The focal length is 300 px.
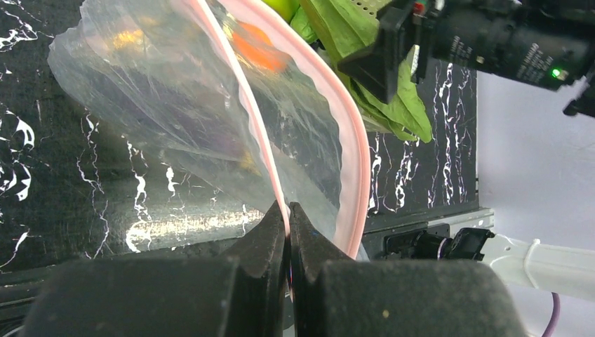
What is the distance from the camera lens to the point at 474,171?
725mm

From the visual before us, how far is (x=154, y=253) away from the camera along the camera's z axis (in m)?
0.362

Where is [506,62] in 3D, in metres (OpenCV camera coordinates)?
(0.177, -0.090, 0.247)

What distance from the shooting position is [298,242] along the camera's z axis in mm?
92

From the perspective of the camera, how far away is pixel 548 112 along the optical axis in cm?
64.6

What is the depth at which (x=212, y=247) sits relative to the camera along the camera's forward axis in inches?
15.73

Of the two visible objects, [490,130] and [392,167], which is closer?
[392,167]

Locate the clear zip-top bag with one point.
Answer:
(140, 78)

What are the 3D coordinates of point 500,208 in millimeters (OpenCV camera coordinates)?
(515, 92, 741)

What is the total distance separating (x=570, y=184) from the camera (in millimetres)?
622

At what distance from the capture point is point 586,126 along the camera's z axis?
595 mm

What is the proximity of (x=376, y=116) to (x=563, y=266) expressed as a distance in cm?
31.0

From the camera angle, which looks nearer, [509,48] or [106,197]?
[509,48]

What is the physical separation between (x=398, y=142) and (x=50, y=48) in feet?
1.743

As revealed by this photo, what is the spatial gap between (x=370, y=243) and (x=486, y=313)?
21.62 inches

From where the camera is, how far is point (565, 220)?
24.92 inches

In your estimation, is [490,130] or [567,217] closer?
[567,217]

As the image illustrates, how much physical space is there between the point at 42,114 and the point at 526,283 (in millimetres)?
637
